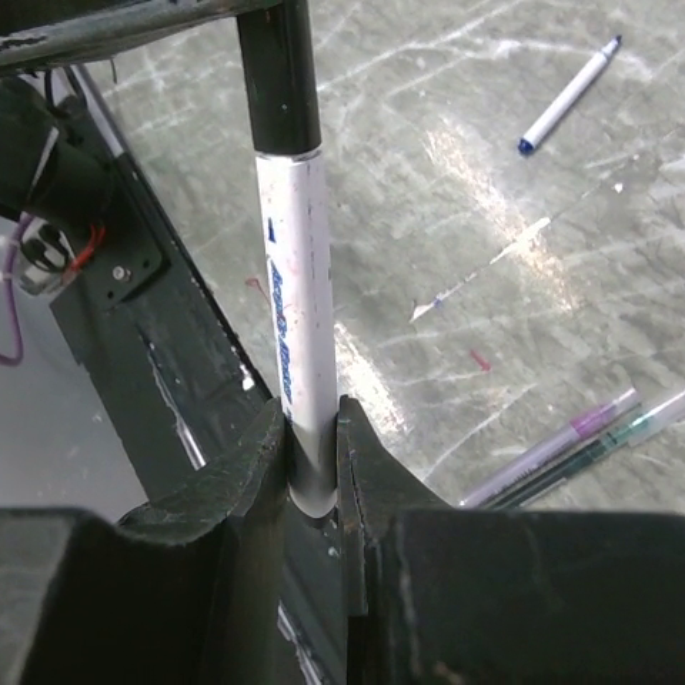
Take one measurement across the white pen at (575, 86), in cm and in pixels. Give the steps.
True span ~ 8.7 cm
Opposite edges: (521, 151), (619, 36)
Span in pixels = sqrt((619 - 521)**2 + (151 - 36)**2) = 151 px
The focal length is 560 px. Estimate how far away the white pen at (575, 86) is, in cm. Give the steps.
Distance from the camera = focal length * true span / span in pixels = 560 * 8.7 / 151 = 32.3 cm
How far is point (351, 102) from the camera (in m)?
0.401
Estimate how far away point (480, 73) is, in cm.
36.9
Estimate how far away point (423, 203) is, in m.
0.371
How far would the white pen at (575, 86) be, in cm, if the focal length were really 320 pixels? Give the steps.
Distance from the camera = focal length * true span / span in pixels = 320 * 8.7 / 151 = 18.4 cm
